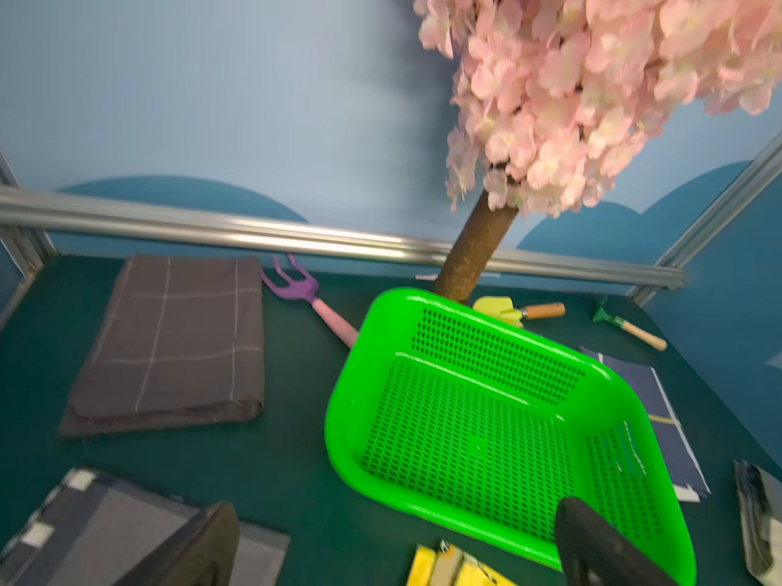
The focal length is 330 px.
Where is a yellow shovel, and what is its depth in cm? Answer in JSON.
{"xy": [503, 303], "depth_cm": 58.2}
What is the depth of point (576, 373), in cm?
43.8
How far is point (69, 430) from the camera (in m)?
0.303
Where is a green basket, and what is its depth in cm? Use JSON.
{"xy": [480, 424], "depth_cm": 43.1}
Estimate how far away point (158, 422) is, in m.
0.326
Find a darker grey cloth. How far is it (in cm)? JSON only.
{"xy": [174, 365], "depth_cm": 35.5}
